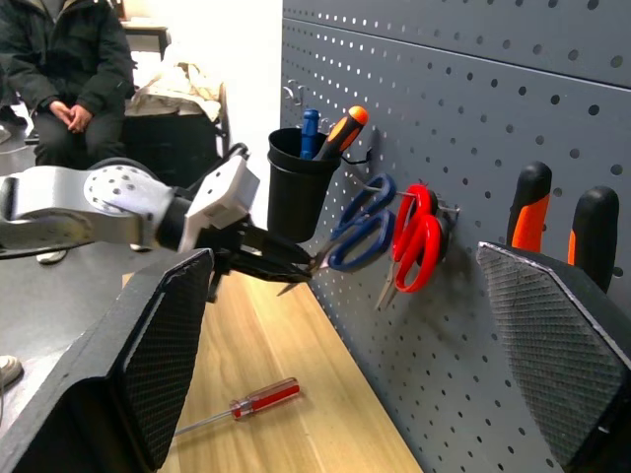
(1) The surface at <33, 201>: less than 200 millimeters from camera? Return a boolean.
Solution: False
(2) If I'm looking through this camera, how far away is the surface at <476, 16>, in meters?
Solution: 0.26
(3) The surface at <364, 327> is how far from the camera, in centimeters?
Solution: 52
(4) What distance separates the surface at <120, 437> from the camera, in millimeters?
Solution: 62
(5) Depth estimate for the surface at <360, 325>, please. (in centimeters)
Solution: 53
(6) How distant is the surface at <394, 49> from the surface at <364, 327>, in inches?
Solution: 13
